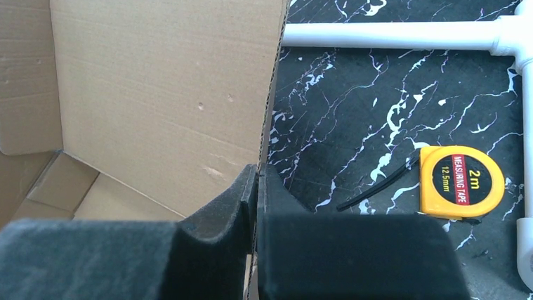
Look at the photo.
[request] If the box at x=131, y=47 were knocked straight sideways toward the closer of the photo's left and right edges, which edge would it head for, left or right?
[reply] left
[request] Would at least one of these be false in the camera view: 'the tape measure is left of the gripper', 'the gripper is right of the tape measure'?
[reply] yes
